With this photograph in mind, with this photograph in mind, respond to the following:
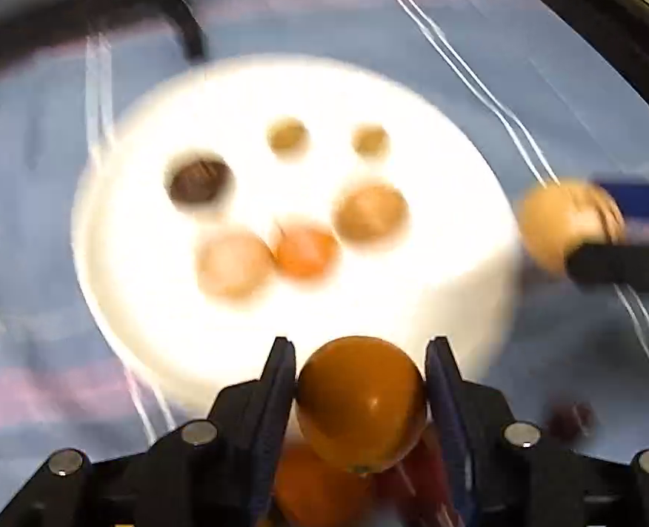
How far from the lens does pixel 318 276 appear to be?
240 millimetres

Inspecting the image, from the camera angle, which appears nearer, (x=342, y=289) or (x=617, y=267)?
(x=617, y=267)

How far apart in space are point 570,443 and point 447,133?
0.705 feet

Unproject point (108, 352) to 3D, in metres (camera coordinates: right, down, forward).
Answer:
(-0.118, 0.050, 0.226)

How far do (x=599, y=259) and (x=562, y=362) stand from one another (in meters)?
0.15

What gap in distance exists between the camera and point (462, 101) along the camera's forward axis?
34.4cm

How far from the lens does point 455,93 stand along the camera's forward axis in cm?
34.7

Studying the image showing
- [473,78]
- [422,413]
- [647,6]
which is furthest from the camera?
[647,6]

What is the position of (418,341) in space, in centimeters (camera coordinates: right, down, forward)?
(5.1, 4.3, 24.4)

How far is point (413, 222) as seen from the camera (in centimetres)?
28.4

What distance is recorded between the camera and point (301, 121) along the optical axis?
0.31 m

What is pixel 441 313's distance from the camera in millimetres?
250

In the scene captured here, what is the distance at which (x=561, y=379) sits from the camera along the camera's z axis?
9.50 inches

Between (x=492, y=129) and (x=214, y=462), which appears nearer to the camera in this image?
(x=214, y=462)

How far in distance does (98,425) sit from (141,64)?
298mm

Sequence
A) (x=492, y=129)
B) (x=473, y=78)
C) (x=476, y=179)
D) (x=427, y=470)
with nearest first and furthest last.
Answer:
(x=427, y=470) < (x=476, y=179) < (x=492, y=129) < (x=473, y=78)

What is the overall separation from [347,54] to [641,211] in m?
0.29

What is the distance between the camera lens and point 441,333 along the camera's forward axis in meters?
0.24

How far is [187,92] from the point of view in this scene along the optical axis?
0.29m

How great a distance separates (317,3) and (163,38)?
0.506ft

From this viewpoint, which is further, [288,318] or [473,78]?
[473,78]

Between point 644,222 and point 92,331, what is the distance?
273 millimetres

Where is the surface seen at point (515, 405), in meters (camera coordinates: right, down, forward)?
(0.106, 0.082, 0.232)
